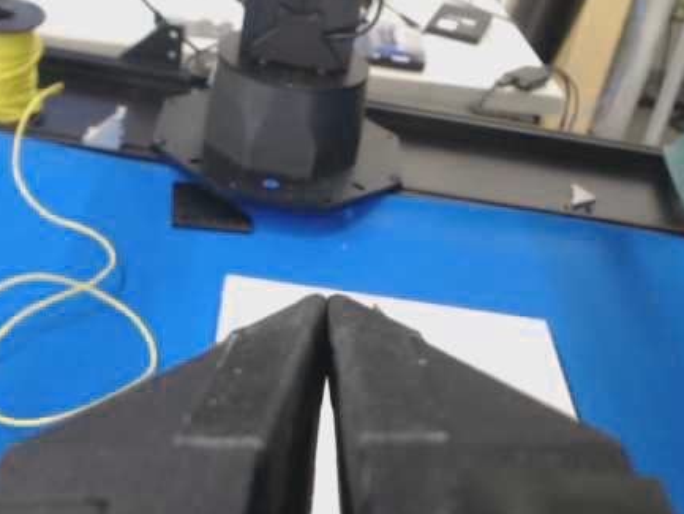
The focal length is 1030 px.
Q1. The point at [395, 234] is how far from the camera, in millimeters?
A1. Around 752 millimeters

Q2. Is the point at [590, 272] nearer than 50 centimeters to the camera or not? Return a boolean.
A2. False

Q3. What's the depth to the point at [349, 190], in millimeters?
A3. Around 753 millimeters

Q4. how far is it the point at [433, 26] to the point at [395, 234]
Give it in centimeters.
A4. Around 55.8 centimeters

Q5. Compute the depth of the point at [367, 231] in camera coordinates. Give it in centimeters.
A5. Around 75.0 centimeters

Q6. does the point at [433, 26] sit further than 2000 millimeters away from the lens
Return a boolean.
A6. False

